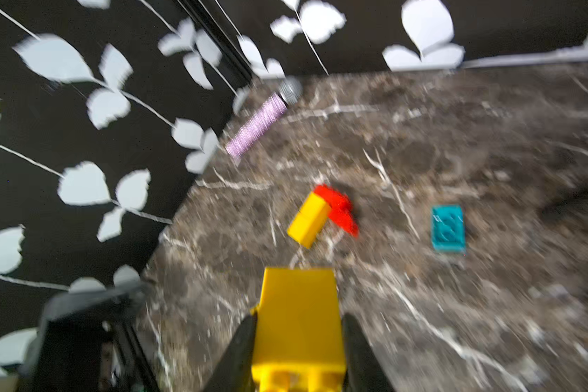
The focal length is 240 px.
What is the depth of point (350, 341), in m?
0.076
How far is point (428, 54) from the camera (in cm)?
43.6
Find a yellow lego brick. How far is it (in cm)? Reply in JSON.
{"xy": [299, 348], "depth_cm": 8.0}
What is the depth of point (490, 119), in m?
0.328
